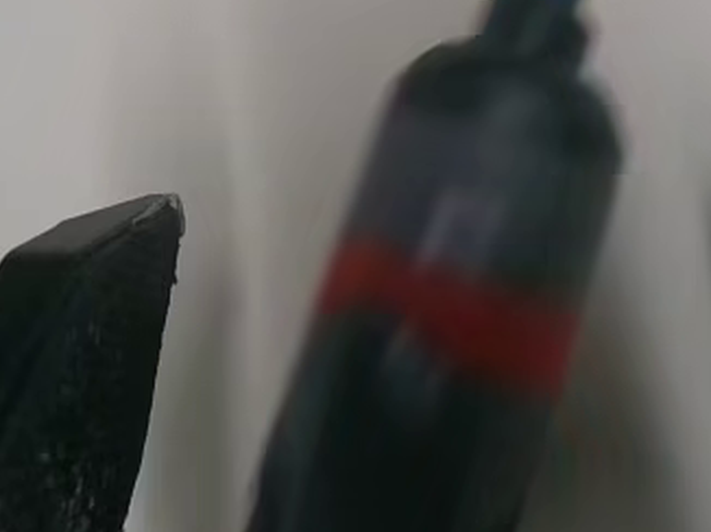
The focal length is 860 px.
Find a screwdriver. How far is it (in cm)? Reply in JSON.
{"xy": [408, 434], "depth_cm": 8.8}
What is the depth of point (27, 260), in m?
0.074
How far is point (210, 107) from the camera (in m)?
0.150
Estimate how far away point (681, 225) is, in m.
0.119
